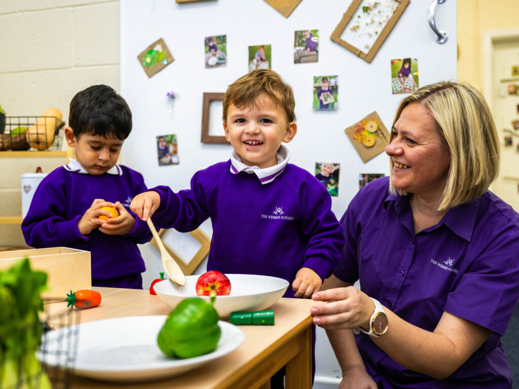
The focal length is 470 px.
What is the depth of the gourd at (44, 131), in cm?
197.9
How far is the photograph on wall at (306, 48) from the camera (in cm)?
181.5
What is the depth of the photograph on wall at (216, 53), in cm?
193.5
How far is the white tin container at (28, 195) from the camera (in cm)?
191.2
